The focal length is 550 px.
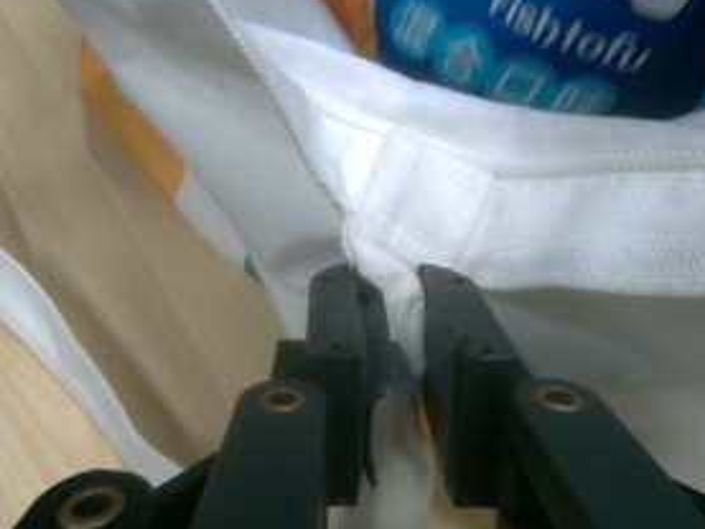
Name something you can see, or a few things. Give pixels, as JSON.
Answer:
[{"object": "packet", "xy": [561, 31]}]

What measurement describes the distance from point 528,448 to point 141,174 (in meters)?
0.211

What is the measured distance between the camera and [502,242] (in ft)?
0.423

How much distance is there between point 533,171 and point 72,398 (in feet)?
0.538

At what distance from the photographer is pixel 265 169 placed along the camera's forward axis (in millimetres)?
147

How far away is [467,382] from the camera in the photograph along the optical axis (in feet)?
0.256

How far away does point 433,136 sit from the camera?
14.3 cm

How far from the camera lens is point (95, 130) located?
24.3 cm

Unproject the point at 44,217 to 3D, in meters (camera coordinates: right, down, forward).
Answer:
(-0.125, -0.019, 0.219)

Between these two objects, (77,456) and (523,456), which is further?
(77,456)

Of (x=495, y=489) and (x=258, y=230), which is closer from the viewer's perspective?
(x=495, y=489)

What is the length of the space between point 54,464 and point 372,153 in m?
0.143

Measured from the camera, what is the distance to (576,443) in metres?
0.063

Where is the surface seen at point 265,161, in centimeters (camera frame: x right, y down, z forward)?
(-2.3, -2.7, 14.6)

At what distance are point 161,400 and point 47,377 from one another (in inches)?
1.61

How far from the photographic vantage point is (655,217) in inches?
4.24

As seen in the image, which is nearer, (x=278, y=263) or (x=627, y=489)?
(x=627, y=489)

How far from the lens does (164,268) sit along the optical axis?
21.4cm
